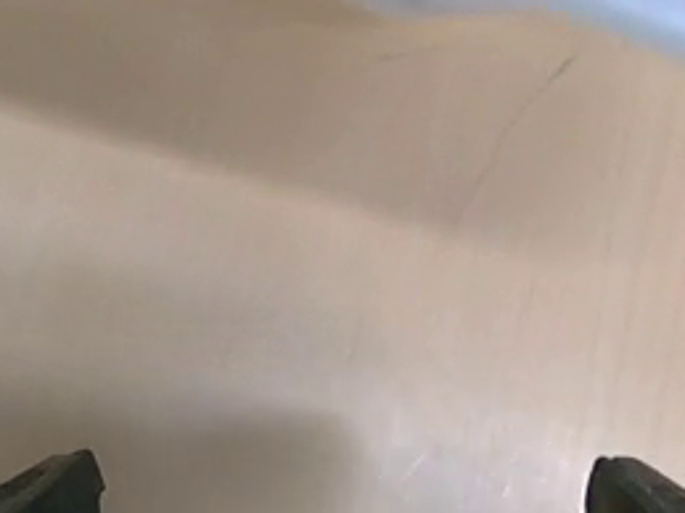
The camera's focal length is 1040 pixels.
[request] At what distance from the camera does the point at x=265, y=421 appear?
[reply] Close to 190 mm.
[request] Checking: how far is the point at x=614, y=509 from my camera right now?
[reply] Close to 131 mm.
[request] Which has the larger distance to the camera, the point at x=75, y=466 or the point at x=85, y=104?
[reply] I'd go with the point at x=85, y=104.
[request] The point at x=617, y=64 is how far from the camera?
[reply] Maybe 223 mm.
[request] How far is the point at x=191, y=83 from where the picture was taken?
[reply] 193 mm or so.
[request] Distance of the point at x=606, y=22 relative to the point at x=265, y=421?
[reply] Looks like 109 mm.
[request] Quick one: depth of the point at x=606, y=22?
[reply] About 103 mm from the camera.
